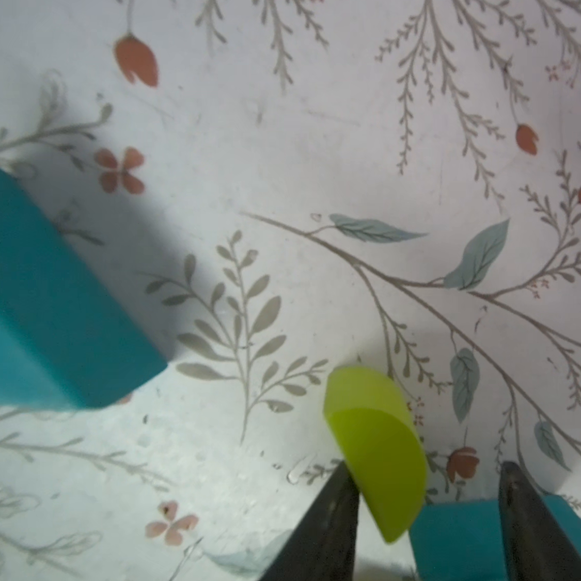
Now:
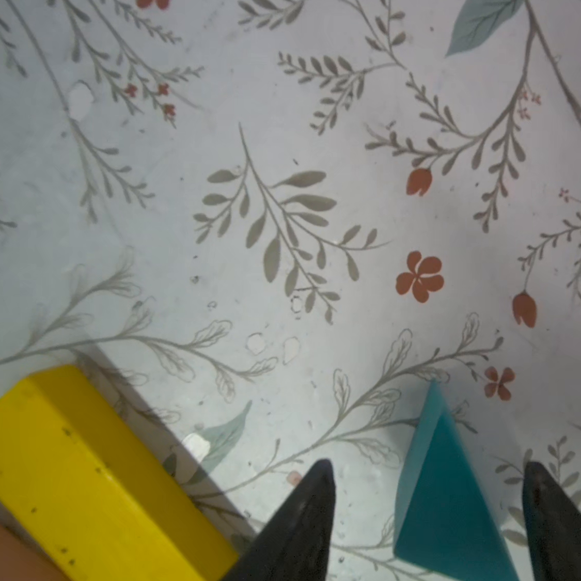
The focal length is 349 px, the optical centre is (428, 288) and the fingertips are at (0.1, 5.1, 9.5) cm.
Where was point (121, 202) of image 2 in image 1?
out of view
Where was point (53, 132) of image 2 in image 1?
out of view
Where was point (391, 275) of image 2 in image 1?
out of view
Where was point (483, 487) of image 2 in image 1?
[133, 314]
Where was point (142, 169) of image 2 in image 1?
out of view
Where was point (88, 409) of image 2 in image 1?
out of view
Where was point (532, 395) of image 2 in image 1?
[178, 182]
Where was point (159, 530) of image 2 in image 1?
out of view
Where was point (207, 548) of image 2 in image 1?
out of view
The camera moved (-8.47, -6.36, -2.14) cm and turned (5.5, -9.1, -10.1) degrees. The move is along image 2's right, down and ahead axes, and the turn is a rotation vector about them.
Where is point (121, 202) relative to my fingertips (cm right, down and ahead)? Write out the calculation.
Match in image 1: out of view, so can't triangulate
Depth by eye ≈ 11.7 cm
Right of the camera ≈ -10.4 cm
Down from the camera ≈ -2.7 cm
Offset = (right, down, depth) - fingertips = (-10.4, -2.7, 11.7) - (0.1, 5.1, 9.5) = (-10.5, -7.8, 2.2) cm
Between the fingers? no
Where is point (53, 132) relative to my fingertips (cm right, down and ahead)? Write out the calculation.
Match in image 1: out of view, so can't triangulate
Depth by eye ≈ 11.5 cm
Right of the camera ≈ -12.4 cm
Down from the camera ≈ -4.8 cm
Offset = (right, down, depth) - fingertips = (-12.4, -4.8, 11.5) - (0.1, 5.1, 9.5) = (-12.5, -9.9, 2.0) cm
Between the fingers? no
